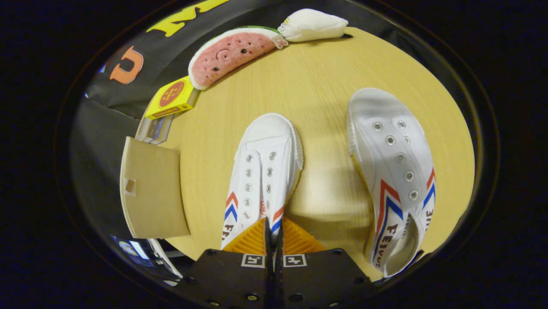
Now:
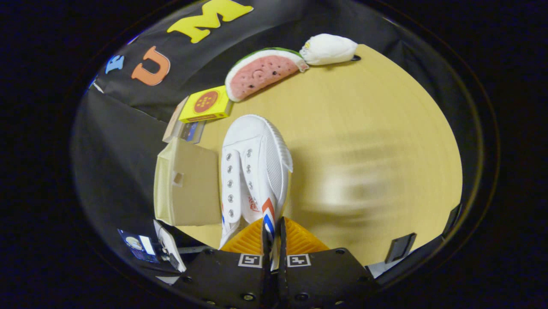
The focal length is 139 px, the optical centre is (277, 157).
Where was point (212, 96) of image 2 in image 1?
[178, 87]
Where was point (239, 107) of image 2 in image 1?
[205, 96]
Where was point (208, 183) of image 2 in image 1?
[168, 192]
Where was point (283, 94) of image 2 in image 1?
[254, 75]
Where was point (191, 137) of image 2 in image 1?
[158, 134]
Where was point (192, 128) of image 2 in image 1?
[159, 125]
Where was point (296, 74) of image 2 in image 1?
[272, 52]
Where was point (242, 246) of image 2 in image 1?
on the gripper
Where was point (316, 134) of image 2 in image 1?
[294, 122]
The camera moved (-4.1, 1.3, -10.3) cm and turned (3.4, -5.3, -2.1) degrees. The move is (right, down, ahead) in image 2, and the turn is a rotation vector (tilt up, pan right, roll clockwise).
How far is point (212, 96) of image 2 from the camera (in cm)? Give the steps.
Match in image 1: (178, 87)
Lens distortion: too large to triangulate
Depth by eye ≈ 49.5 cm
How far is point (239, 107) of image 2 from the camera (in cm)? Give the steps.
Match in image 1: (205, 96)
Lens distortion: too large to triangulate
Depth by eye ≈ 48.1 cm
